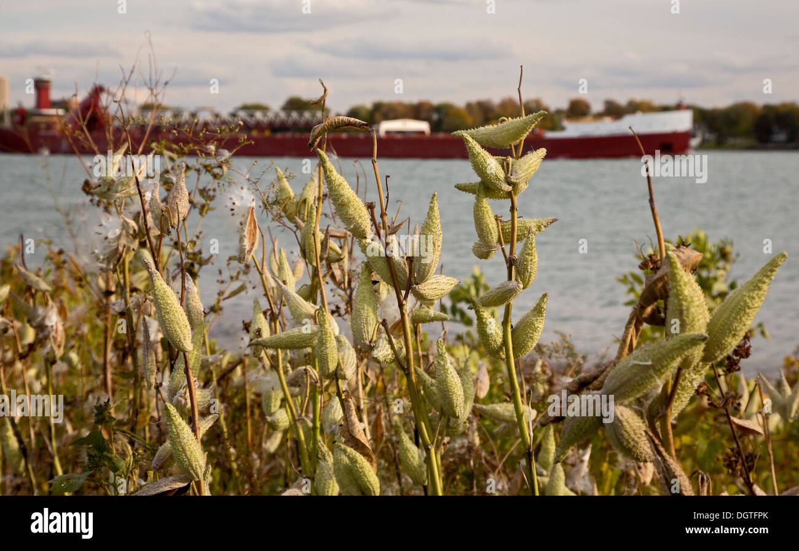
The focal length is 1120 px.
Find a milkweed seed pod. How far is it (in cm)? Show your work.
Location: (738, 312)
Endpoints: (704, 361), (780, 253)
Apparent span = √((780 - 704)² + (361 - 253)²) = 132 px
Real span ≈ 9.5 cm
Depth = focal length × real span / apparent span = 1120 × 9.5 / 132 = 80.6 cm
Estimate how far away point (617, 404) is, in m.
0.810
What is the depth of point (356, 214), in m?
0.968
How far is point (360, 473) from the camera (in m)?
1.051
